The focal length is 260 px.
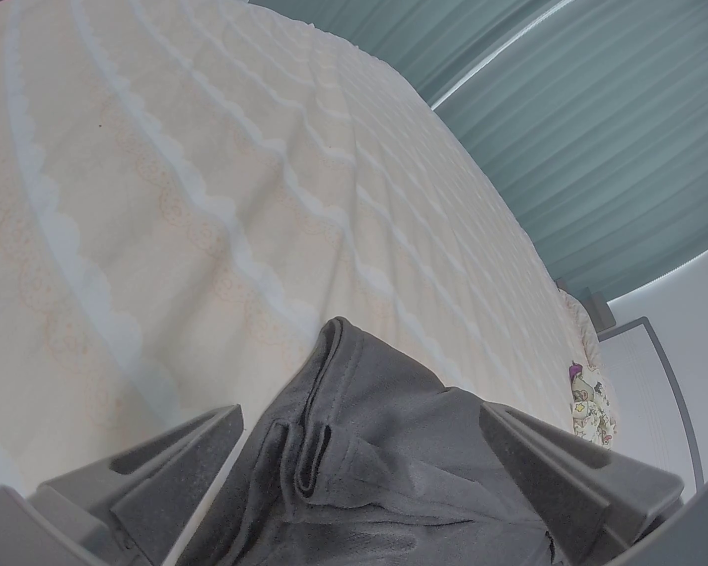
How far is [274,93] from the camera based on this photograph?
9.11 inches

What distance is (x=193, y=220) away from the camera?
12.2 cm

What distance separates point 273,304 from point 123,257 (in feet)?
0.254

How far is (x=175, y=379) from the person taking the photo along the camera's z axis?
0.088 meters

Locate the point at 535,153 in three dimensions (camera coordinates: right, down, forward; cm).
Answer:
(104.7, -75.1, 118.9)

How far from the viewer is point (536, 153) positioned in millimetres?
1186

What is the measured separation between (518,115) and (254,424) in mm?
1710

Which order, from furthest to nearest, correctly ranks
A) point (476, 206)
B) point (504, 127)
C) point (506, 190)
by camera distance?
point (506, 190) → point (504, 127) → point (476, 206)

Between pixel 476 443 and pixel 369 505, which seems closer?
pixel 369 505

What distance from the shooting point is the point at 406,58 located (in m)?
1.147

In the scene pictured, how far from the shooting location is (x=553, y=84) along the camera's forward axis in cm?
93.8

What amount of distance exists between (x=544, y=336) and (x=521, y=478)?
643 millimetres

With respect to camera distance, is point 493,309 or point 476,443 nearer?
point 476,443

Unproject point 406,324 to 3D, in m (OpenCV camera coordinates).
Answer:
(0.042, 0.033, 0.202)

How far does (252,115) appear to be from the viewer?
7.56 inches

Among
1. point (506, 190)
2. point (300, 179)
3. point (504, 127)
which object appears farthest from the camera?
point (506, 190)

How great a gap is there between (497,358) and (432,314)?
14.1cm

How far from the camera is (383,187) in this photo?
0.281m

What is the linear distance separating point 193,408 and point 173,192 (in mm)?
111

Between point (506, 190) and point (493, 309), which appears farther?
point (506, 190)

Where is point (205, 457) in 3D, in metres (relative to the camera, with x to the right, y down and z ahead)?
(-0.048, 0.056, 0.066)

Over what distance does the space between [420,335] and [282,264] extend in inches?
4.96

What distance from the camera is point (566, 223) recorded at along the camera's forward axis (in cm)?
133.7
